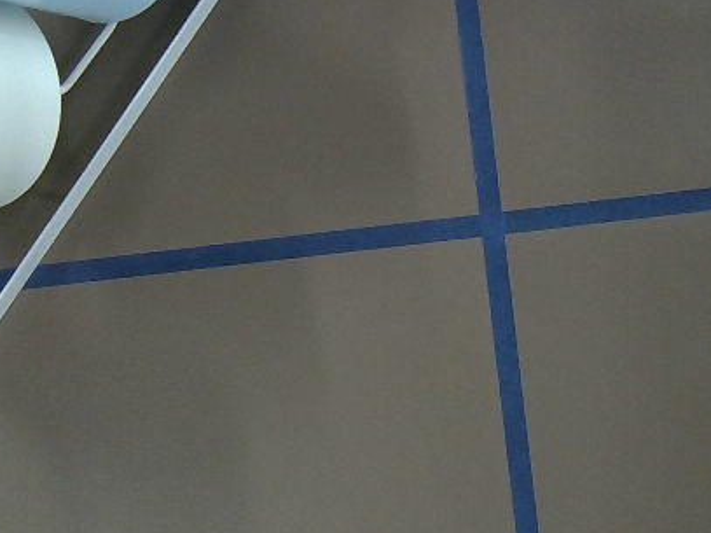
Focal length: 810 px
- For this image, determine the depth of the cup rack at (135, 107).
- ~35.1 cm
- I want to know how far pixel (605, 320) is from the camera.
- ~35.2 cm
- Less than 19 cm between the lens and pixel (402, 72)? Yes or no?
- no
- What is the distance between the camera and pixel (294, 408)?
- ~35.6 cm
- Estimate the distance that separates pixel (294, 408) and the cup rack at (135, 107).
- ~14.7 cm
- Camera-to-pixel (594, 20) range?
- ~35.3 cm
